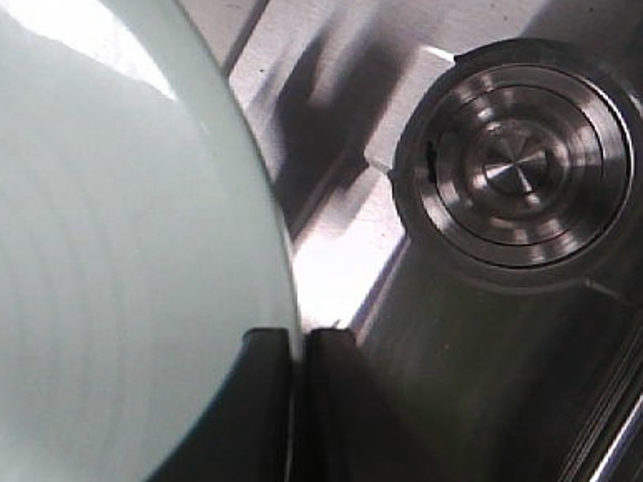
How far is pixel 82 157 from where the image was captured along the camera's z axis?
5.25 inches

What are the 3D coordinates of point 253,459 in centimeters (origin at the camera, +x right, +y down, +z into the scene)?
(-0.7, 2.2, 8.2)

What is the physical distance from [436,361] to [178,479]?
357 mm

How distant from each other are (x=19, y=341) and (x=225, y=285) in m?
0.040

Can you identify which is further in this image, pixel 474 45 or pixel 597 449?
pixel 474 45

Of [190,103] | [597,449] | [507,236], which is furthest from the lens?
[507,236]

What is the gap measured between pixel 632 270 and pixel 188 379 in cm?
31.2

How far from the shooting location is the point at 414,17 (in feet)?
1.471

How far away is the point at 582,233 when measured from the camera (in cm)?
40.2

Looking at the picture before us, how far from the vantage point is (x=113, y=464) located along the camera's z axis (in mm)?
137

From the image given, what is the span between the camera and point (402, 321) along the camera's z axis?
0.431 metres

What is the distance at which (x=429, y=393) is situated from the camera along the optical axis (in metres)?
0.426

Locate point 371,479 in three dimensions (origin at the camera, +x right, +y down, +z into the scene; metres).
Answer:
(0.005, 0.023, 0.079)

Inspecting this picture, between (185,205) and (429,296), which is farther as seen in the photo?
(429,296)

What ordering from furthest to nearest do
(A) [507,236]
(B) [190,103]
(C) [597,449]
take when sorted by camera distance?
1. (A) [507,236]
2. (C) [597,449]
3. (B) [190,103]

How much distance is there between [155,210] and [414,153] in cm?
32.2

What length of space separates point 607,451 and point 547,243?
0.598ft

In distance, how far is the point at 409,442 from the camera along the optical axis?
0.087m

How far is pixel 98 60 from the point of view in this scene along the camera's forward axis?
13.1cm

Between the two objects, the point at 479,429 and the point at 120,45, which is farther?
the point at 479,429

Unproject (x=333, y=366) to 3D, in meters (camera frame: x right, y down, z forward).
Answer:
(0.001, 0.016, 0.103)

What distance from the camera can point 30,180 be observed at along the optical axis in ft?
0.446
